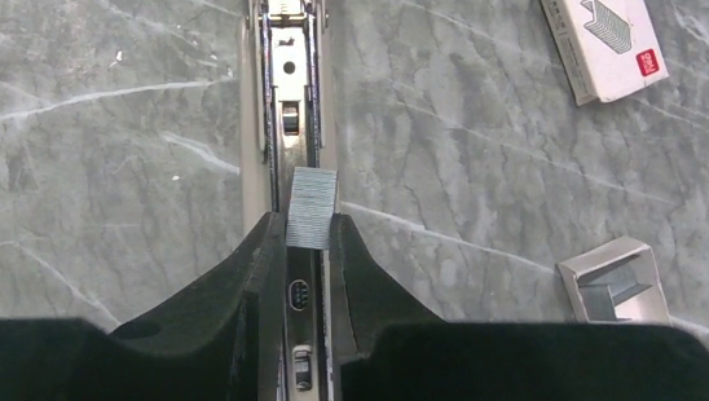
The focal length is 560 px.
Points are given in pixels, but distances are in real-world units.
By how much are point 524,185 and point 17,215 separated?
18.3 centimetres

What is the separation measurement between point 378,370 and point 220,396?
0.029 m

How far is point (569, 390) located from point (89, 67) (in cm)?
19.4

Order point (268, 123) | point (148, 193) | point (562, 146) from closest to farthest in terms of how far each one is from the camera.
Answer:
point (268, 123)
point (148, 193)
point (562, 146)

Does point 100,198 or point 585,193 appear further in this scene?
point 585,193

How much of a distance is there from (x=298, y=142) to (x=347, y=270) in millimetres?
80

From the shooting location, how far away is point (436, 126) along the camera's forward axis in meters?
0.208

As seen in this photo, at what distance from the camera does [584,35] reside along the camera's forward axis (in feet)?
0.639

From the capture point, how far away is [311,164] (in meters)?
0.173

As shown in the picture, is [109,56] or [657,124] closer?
[109,56]

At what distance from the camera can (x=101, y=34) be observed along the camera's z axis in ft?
0.609

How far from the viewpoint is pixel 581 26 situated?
0.194 metres

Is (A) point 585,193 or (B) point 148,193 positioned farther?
(A) point 585,193

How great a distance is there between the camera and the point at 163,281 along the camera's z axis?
19.8 centimetres

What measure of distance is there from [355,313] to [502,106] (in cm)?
14.9

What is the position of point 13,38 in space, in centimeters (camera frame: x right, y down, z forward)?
(-11.6, -5.5, 18.1)

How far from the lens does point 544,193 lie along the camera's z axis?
0.218m

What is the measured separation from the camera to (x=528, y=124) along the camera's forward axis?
0.702ft

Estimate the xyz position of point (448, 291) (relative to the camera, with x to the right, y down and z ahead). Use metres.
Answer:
(0.035, 0.034, 0.216)

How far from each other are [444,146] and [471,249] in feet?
0.131

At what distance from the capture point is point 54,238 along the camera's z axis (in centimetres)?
19.1

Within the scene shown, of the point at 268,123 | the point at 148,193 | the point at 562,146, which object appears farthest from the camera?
the point at 562,146

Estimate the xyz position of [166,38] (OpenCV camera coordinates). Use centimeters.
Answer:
(-6.6, -5.7, 18.9)
